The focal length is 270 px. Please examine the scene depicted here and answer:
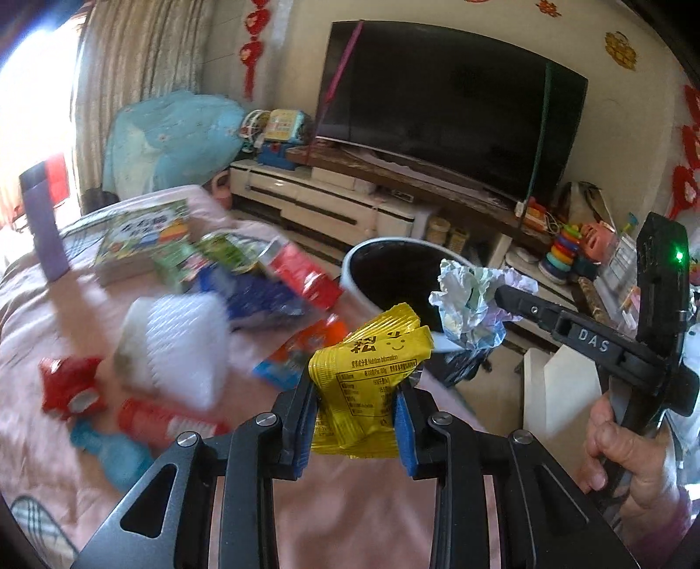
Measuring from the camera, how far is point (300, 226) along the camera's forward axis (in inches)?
51.75

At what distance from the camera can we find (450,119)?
0.86 metres

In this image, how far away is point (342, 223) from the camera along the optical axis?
3.814ft

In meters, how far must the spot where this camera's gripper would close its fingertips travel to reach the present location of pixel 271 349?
0.14

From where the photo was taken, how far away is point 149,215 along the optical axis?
1.129 feet

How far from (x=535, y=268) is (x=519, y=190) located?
332mm

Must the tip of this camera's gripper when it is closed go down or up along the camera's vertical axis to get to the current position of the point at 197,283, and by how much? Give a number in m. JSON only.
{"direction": "up", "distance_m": 0.047}

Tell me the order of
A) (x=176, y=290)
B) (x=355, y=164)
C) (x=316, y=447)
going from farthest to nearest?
(x=355, y=164)
(x=176, y=290)
(x=316, y=447)

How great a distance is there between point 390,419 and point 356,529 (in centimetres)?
11.9

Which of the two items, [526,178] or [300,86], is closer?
[526,178]

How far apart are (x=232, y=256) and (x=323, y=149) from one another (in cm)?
108.5

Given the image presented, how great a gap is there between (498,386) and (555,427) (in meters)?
0.28

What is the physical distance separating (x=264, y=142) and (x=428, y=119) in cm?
84.4

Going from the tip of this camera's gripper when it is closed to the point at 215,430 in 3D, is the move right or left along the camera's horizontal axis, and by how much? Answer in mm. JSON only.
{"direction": "left", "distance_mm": 105}

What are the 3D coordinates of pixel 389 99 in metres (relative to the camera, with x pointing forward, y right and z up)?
(0.905, 0.148, 0.811)

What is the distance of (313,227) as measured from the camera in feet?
4.13

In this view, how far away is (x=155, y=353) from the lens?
16.2cm

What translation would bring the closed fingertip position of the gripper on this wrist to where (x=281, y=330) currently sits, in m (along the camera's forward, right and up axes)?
(0.138, -0.073, 0.000)

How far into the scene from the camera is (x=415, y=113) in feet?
2.95

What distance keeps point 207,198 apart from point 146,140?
128.3 cm

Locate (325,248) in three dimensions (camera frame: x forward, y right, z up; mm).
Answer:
(1299, -133, 225)

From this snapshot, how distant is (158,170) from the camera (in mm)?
1062

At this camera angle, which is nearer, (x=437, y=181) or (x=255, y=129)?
(x=437, y=181)

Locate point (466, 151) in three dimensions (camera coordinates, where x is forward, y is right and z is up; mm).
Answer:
(907, 451, 574)

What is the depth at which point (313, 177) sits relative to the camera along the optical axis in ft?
3.77

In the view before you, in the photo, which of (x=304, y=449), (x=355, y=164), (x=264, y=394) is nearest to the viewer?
(x=304, y=449)
